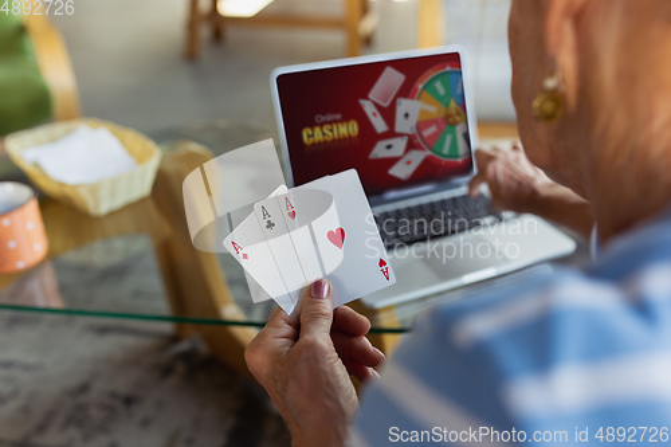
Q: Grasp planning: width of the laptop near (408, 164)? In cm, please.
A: 31.2 cm.
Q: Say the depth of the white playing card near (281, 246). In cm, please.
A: 70.8 cm.
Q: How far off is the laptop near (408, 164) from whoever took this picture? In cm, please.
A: 94.4 cm.
